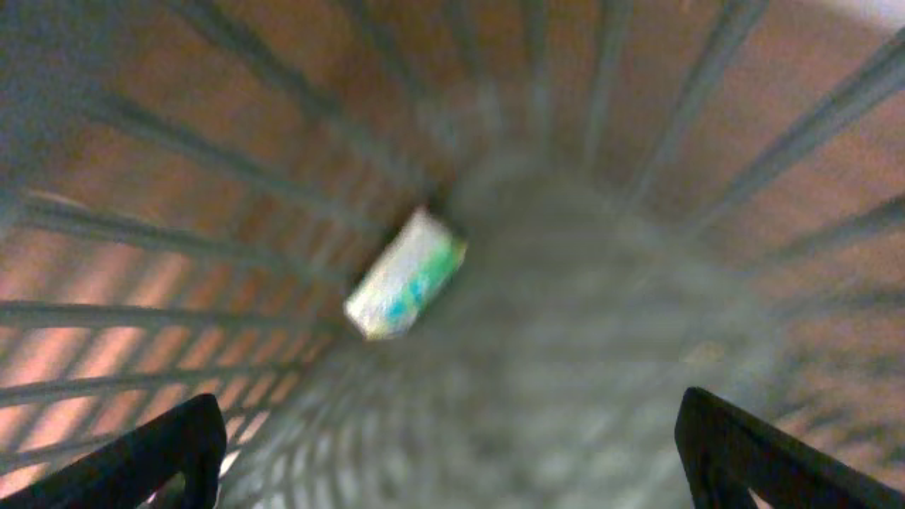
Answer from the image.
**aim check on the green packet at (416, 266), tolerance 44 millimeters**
no

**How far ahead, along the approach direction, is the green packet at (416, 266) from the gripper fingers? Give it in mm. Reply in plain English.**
The approach depth from the fingertips to the green packet at (416, 266) is about 214 millimeters.

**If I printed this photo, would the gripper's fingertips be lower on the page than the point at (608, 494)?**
No.

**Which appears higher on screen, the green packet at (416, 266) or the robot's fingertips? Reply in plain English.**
In the photo, the green packet at (416, 266) appears higher than the robot's fingertips.

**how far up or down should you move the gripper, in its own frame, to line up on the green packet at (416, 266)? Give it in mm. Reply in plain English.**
The TCP, moving up or down in the tool frame to center on the green packet at (416, 266), needs to go 76 millimeters down.

